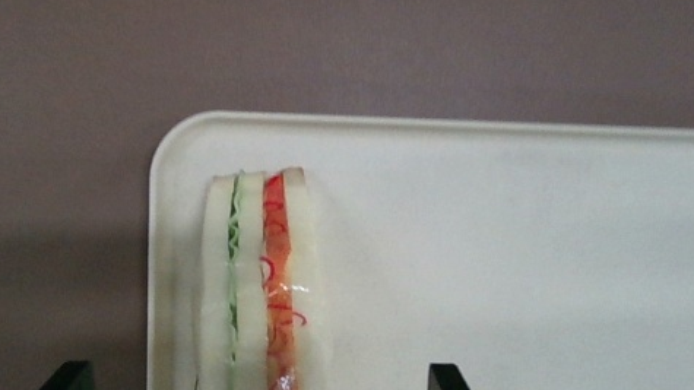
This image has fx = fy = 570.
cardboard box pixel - Not in the image
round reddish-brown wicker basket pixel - Round reddish-brown wicker basket not visible
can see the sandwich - Yes
